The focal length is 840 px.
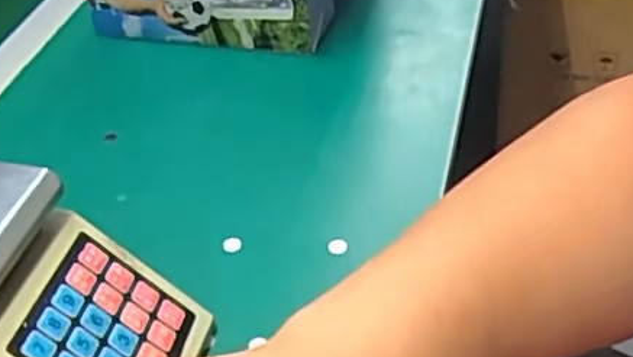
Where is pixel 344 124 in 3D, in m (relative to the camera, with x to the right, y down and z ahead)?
(0.019, -0.038, 0.586)

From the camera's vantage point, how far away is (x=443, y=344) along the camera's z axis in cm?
36.0

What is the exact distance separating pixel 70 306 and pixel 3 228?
4.9 centimetres

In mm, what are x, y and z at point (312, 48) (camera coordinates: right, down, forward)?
(-4, -99, 638)

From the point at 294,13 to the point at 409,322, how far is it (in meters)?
0.33

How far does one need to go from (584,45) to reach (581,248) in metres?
1.00

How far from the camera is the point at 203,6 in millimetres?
639

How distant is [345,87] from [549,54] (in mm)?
815

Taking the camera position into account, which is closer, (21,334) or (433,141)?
(21,334)

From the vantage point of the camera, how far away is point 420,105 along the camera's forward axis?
1.947 feet

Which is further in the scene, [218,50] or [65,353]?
[218,50]

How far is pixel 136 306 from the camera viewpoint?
0.42 m

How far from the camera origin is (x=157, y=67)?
654mm

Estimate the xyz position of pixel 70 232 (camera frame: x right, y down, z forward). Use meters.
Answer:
(-0.123, 0.027, 0.415)

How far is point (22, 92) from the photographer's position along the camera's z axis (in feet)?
2.08

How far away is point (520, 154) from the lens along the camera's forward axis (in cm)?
43.2

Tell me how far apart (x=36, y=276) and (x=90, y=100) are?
0.805 feet

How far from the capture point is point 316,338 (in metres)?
0.35

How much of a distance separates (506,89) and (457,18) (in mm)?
688

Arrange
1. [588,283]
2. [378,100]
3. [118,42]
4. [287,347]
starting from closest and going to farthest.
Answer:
[287,347], [588,283], [378,100], [118,42]

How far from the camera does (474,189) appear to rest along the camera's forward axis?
1.379 ft

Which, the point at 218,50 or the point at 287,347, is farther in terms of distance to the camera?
the point at 218,50

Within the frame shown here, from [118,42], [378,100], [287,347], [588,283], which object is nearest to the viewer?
[287,347]
